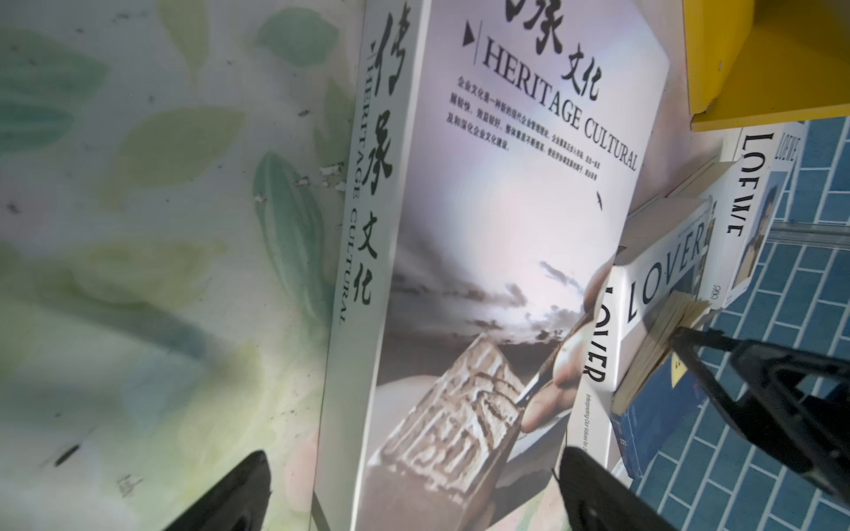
**For a straight-on approach to the book at (509, 96), what lateral and vertical repositioning does the gripper need first? In metres, please. Leave out the unit. Use signs: + is right and down.**
(+0.035, -0.098)

**Tell me whether the jaws would still fall short of the book at (509, 96) once pushed 0.03 m along their axis.**
Yes

